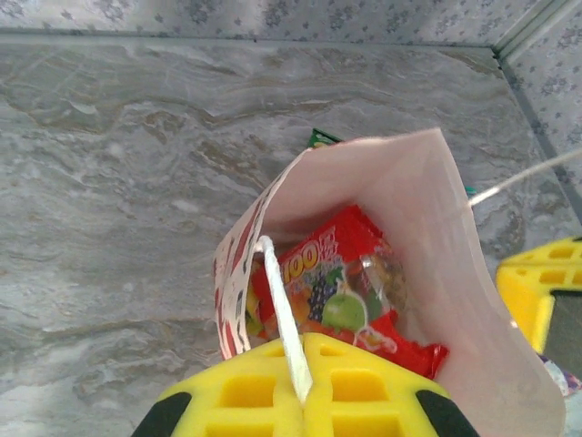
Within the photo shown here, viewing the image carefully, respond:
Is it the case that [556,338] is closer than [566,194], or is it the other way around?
[556,338]

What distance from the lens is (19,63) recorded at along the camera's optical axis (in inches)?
17.40

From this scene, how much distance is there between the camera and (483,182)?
0.607 meters

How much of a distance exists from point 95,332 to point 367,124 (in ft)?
1.543

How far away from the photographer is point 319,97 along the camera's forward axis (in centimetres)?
56.5

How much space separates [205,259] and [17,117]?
0.913 feet

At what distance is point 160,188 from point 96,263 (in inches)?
4.42

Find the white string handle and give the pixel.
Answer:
(280, 305)

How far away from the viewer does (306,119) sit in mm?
542

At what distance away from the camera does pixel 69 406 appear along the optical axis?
339 millimetres

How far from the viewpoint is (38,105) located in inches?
16.94

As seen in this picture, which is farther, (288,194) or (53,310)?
(53,310)

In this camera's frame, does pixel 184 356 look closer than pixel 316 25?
Yes

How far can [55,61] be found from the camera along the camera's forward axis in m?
0.456

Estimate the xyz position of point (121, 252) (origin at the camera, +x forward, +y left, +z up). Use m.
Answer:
(0.400, 0.196, -0.038)

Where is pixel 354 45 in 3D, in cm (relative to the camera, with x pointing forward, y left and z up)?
(63.2, -10.4, 30.8)

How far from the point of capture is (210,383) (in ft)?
0.216

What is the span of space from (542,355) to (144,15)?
0.584 metres

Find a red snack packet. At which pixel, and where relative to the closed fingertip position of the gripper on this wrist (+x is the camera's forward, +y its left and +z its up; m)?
[342,282], offset (0.192, -0.036, -0.016)
